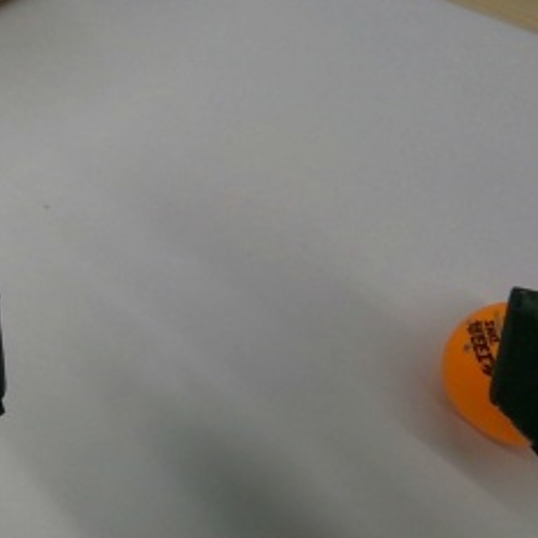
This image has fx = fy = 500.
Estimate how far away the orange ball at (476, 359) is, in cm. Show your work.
Physical span ≈ 3.5 cm
Endpoints: (469, 314), (489, 437)
Span in pixels = sqrt((489 - 469)^2 + (437 - 314)^2) = 125 px
Distance from the camera = focal length * physical span / span in pixels = 500 * 3.5 / 125 = 14.0 cm
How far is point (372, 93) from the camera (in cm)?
23.5
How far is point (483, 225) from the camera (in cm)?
19.4
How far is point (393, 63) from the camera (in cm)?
24.7
